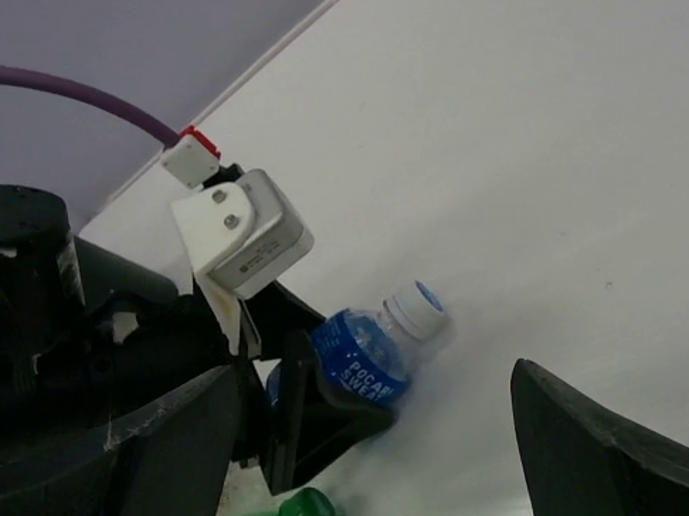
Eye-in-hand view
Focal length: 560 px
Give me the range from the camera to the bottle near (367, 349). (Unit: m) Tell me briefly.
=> 0.319 metres or so.
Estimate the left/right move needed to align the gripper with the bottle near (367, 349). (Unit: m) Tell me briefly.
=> That's 0.009 metres to the left.
